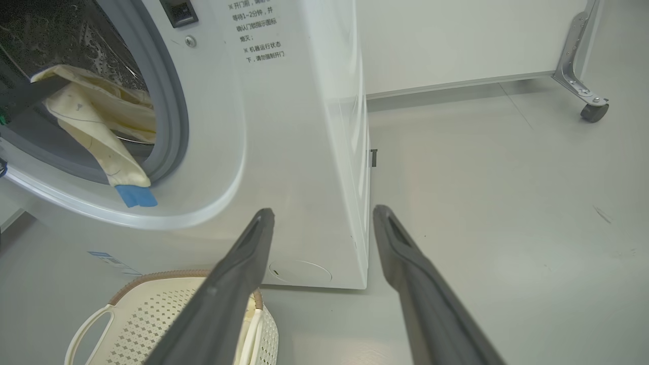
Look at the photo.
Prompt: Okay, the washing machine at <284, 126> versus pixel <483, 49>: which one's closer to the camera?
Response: The washing machine at <284, 126>.

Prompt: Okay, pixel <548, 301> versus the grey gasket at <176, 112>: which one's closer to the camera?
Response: The grey gasket at <176, 112>.

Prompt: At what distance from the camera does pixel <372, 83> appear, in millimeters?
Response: About 749mm.

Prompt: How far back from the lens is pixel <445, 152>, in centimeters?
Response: About 66.3cm.

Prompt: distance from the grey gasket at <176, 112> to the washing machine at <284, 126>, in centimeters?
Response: About 12.0cm.

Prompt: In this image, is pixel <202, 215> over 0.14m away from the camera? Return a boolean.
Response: True

